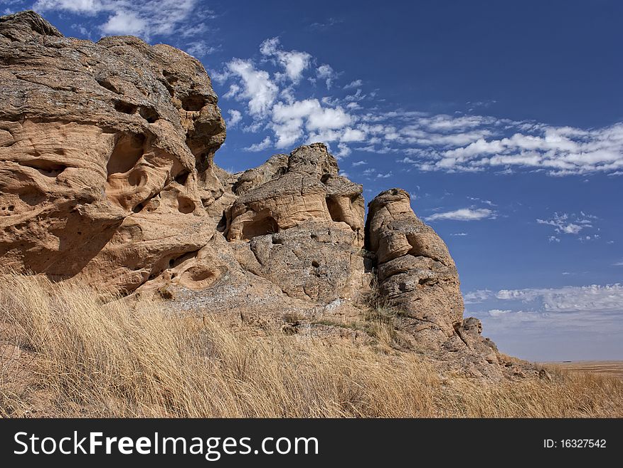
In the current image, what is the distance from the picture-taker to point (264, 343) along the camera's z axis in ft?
25.1

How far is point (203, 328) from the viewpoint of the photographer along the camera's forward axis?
8601mm

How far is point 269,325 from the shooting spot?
33.1 ft

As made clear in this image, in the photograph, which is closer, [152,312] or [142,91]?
[152,312]

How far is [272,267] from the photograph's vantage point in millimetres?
12469

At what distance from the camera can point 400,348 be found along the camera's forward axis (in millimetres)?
10179

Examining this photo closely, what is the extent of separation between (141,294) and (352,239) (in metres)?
6.94

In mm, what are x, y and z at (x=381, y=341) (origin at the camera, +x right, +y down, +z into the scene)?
(1605, 2460, 10054)

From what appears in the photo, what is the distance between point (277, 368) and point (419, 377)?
244 centimetres

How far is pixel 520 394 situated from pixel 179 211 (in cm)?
878

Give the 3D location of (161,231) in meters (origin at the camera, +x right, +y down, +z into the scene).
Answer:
(-3.57, -0.07, 10.41)

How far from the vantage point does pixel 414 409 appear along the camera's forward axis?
224 inches

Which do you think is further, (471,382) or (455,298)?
(455,298)

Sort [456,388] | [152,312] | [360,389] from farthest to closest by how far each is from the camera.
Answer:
[152,312], [456,388], [360,389]

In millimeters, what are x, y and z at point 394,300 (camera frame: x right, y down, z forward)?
(2234, 1784, 11836)

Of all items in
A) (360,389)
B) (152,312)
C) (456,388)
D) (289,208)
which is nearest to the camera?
(360,389)

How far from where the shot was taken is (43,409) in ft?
15.2

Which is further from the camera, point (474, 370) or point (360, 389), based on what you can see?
point (474, 370)

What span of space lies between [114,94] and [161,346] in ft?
21.9

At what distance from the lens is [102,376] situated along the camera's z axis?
17.6 ft

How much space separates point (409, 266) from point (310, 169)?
5.68 m

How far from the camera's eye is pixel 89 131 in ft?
30.6
